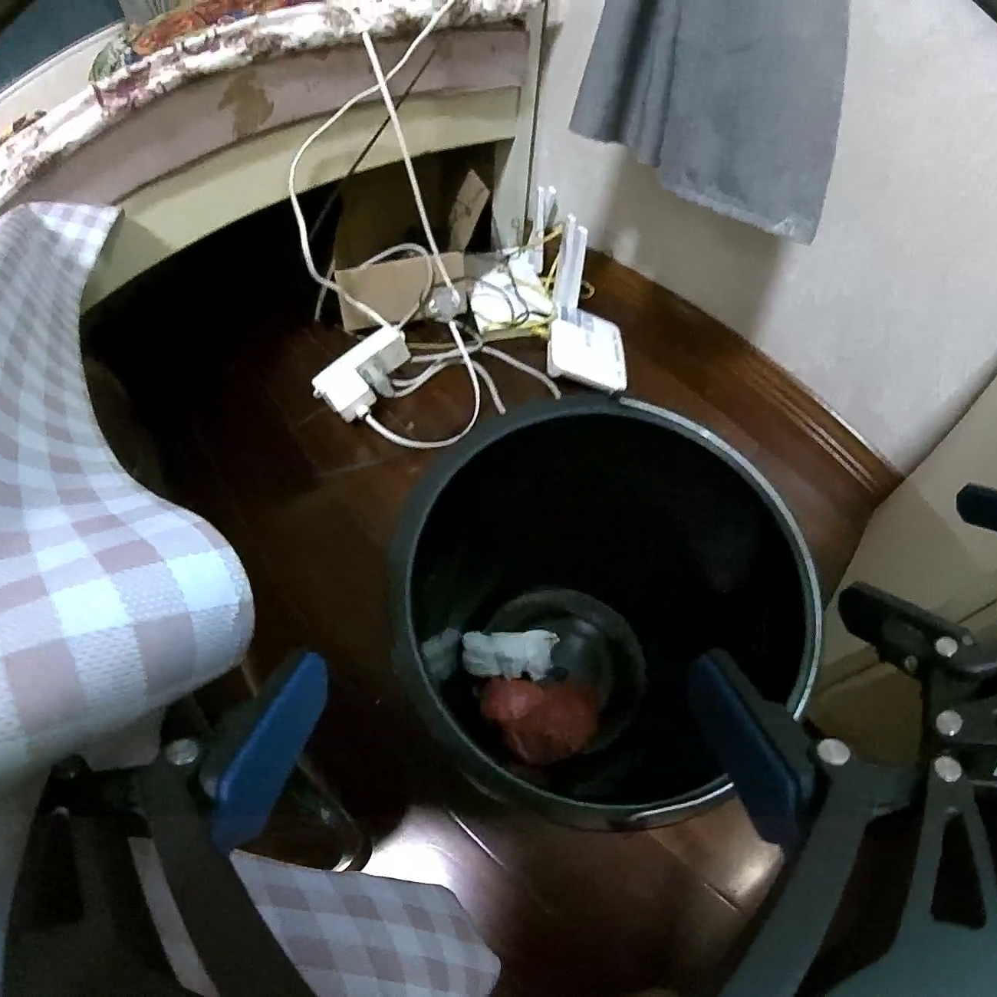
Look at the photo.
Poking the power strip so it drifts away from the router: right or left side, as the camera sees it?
Right
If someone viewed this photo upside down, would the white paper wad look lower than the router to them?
No
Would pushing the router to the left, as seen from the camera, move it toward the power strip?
Yes
